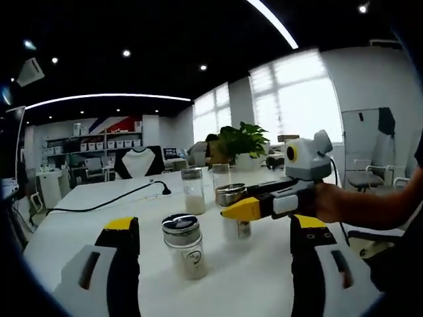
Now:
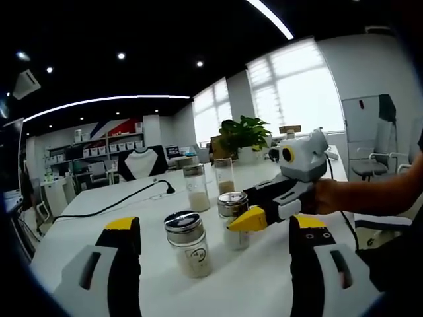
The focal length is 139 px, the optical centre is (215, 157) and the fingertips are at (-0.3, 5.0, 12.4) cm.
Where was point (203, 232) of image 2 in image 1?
[200, 235]
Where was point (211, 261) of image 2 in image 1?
[207, 264]
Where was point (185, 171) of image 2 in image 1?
[183, 174]
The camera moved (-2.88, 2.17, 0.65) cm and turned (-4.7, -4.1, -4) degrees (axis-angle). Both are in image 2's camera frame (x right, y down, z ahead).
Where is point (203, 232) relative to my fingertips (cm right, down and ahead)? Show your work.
Same point in image 1: (200, 235)
Lens distortion: too large to triangulate
Depth ≈ 14.6 cm
Right of the camera ≈ -1.4 cm
Down from the camera ≈ 8.7 cm
Offset = (right, down, depth) - fingertips = (-1.4, 8.7, 14.6) - (-0.3, 5.0, 12.4) = (-1.1, 3.7, 2.2) cm
Would closing now pinch that exact spot? no
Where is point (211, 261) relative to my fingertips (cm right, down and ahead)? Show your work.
Same point in image 1: (207, 264)
Lens distortion: too large to triangulate
Depth ≈ 16.5 cm
Right of the camera ≈ -0.6 cm
Down from the camera ≈ 15.3 cm
Offset = (right, down, depth) - fingertips = (-0.6, 15.3, 16.5) - (-0.3, 5.0, 12.4) = (-0.3, 10.3, 4.1) cm
Would closing now pinch that exact spot? no
